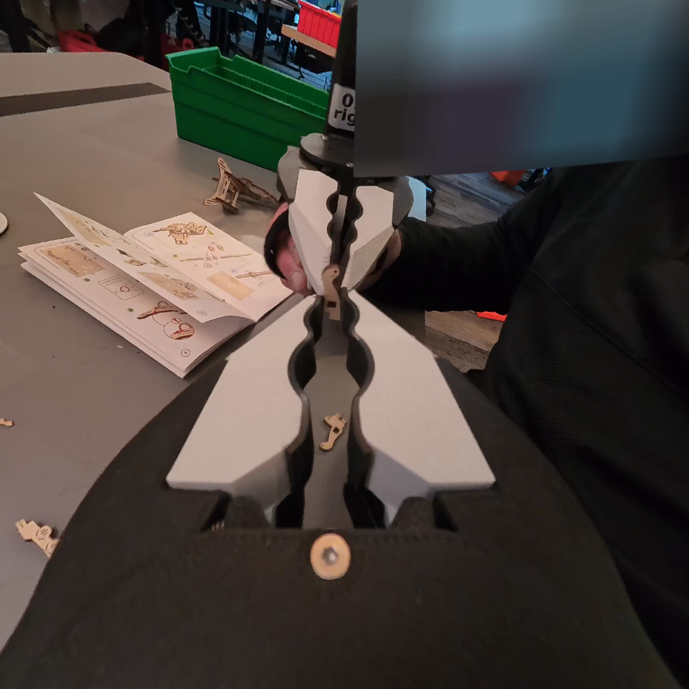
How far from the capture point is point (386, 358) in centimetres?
9.5

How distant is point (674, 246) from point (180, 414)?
274 mm

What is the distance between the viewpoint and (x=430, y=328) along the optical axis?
1.590m

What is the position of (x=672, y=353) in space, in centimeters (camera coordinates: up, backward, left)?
(-0.3, -18.0, -17.2)

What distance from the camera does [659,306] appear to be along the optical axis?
190mm

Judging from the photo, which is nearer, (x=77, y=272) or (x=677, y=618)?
(x=677, y=618)

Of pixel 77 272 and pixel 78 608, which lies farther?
pixel 77 272

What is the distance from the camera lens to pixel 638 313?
201mm

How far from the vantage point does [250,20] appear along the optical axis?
3501 millimetres

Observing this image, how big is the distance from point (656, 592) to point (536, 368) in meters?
0.125

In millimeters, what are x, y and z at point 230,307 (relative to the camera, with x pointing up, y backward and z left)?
(33, -268, 97)

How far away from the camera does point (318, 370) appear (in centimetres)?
28.5

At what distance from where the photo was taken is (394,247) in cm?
31.1

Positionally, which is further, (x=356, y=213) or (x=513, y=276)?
(x=513, y=276)

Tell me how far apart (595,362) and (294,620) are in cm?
23.0

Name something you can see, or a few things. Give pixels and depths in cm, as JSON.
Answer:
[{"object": "green bin", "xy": [246, 108], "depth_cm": 45.5}, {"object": "grey table", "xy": [69, 382], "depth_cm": 20.7}, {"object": "open instruction booklet", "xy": [145, 277], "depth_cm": 22.5}, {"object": "partly built wooden model", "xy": [234, 192], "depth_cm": 40.1}]

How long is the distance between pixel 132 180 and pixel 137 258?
0.665ft

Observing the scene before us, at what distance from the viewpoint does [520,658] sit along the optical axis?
0.142ft
